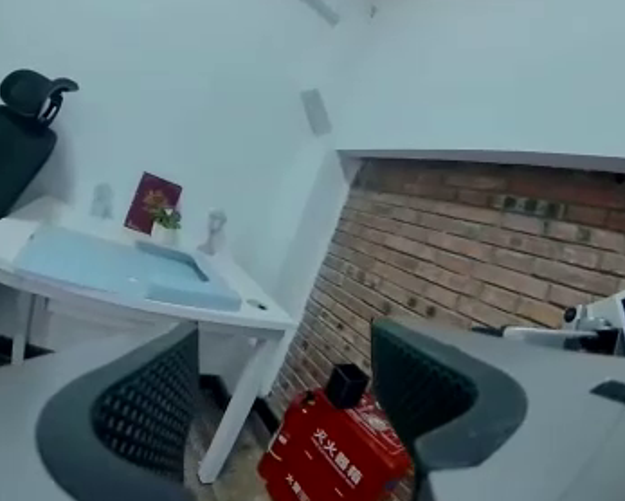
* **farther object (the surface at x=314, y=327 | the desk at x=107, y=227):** surface at x=314, y=327
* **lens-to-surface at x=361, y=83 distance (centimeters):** 117
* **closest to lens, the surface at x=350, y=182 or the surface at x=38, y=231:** surface at x=38, y=231
